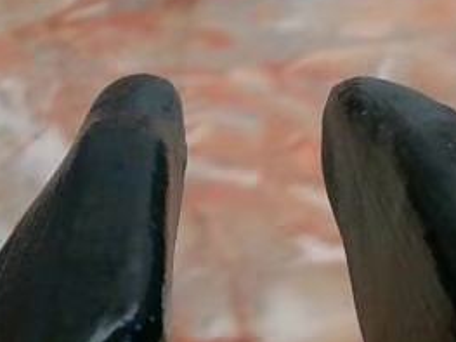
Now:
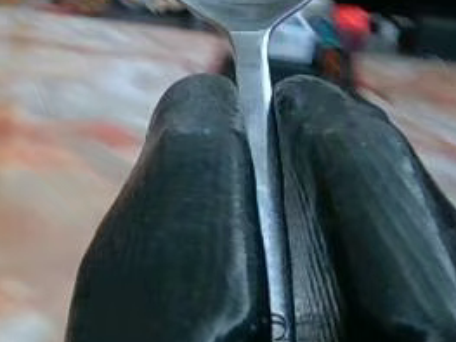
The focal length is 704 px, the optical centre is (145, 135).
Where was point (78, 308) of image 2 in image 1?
on the gripper
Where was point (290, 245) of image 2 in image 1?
on the gripper
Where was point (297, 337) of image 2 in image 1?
on the gripper
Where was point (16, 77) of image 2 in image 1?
out of view
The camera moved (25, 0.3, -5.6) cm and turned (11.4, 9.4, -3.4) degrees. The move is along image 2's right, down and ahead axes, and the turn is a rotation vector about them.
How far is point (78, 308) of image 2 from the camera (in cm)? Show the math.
In image 1: it moves with the camera, so can't triangulate
Depth by eye ≈ 6.2 cm
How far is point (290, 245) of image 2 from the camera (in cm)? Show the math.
In image 1: it moves with the camera, so can't triangulate
Depth by eye ≈ 7.2 cm
